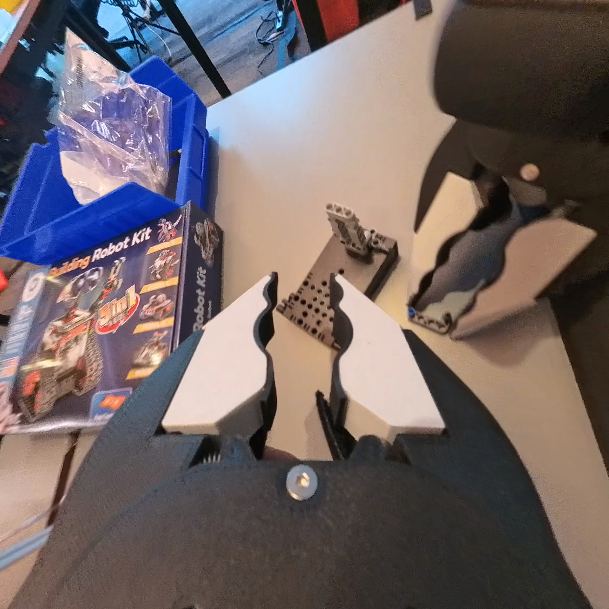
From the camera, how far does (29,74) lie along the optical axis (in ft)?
4.834

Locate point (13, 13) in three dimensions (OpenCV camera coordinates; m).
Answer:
(-1.705, -1.709, 1.498)

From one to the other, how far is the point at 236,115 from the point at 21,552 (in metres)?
0.527

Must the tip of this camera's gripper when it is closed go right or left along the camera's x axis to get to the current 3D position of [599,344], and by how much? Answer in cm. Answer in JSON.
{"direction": "right", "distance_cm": 17.8}

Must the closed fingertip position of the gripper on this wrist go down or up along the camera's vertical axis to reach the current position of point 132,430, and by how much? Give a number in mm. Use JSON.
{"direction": "down", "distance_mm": 46}

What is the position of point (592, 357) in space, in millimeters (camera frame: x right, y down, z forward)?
(176, 32, 156)

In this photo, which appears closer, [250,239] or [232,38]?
[250,239]

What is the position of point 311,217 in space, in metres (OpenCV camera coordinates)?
(0.008, -0.098, 0.286)

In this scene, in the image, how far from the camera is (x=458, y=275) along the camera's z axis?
0.692 ft

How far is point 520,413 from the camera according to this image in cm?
17.1

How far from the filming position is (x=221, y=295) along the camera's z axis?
0.995ft

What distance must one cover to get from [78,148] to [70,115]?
0.128 ft

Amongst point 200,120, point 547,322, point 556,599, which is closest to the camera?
point 556,599

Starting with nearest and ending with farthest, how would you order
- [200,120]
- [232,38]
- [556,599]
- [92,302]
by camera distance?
1. [556,599]
2. [92,302]
3. [200,120]
4. [232,38]

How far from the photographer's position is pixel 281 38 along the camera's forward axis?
1711 mm

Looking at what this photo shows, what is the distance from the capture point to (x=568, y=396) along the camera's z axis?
164 mm

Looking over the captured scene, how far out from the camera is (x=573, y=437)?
0.158 meters

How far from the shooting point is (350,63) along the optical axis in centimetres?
33.4

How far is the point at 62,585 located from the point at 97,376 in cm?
27.2

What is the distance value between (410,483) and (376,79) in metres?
0.406

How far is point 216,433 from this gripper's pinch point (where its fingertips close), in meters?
0.103

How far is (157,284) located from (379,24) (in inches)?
17.00

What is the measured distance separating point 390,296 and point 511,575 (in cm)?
20.0

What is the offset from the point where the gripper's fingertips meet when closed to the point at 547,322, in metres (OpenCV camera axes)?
(0.171, 0.028, 0.028)

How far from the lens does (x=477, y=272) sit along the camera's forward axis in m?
0.206

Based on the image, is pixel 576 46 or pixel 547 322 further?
pixel 547 322

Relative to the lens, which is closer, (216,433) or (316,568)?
(316,568)
